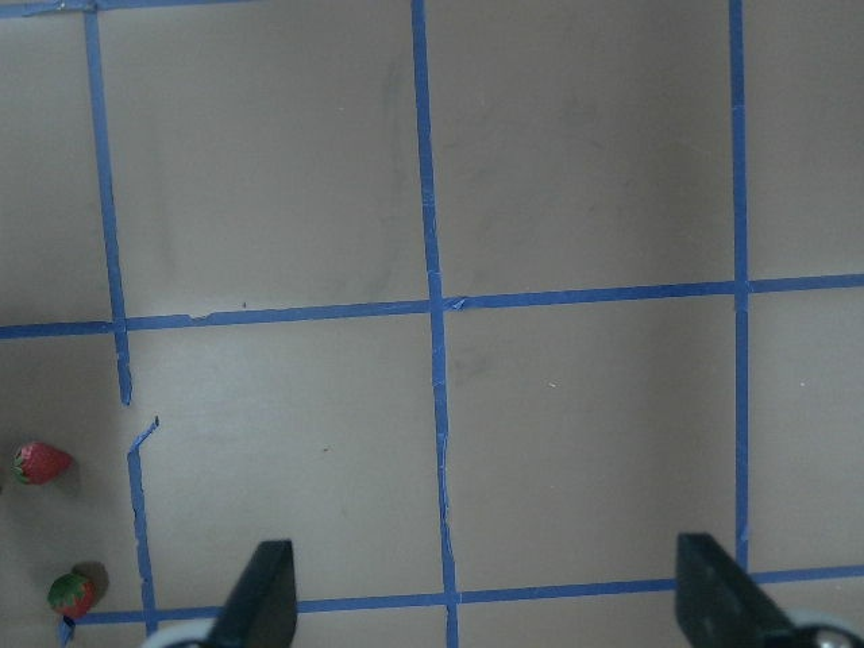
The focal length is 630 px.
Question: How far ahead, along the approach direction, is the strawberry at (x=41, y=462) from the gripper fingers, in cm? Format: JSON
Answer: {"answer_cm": 29.9}

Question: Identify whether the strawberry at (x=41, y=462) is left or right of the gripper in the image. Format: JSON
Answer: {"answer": "left"}

